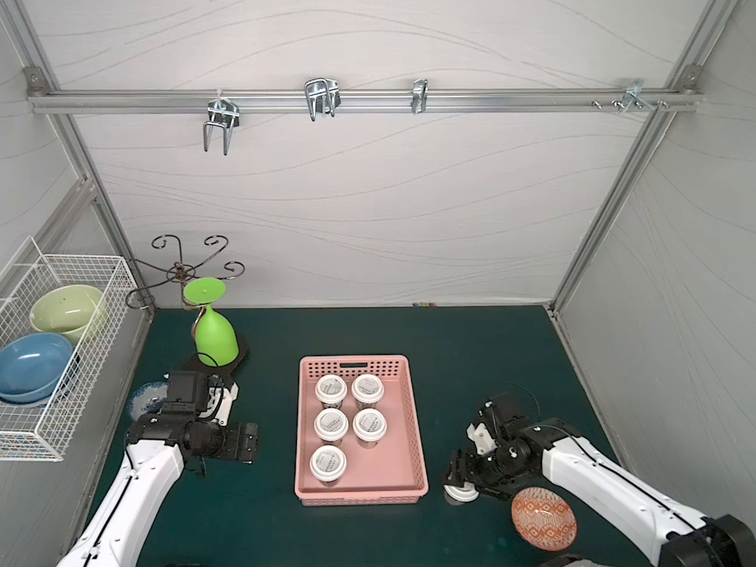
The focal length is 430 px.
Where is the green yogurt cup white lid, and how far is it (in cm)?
(331, 390), 98.2 cm
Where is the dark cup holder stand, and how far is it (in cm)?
(179, 272), 85.1 cm
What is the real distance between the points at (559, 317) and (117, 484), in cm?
123.8
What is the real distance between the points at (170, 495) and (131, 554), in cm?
9.6
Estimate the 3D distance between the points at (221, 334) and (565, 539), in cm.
75.7
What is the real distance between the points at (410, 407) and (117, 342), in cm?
59.1
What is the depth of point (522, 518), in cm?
85.3
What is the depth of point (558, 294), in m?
1.242
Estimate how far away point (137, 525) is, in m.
0.467
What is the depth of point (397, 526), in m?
0.853
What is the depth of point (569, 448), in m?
0.582
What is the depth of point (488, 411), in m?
0.719
